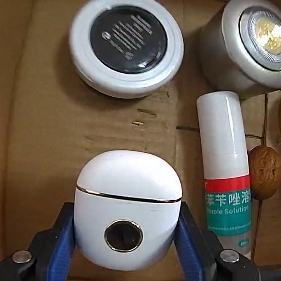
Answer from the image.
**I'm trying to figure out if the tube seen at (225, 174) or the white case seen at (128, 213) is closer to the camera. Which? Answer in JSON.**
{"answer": "white case"}

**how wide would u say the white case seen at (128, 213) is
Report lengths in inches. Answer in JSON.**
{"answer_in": 1.8}

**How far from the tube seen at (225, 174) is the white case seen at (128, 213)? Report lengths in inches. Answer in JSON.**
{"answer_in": 3.0}

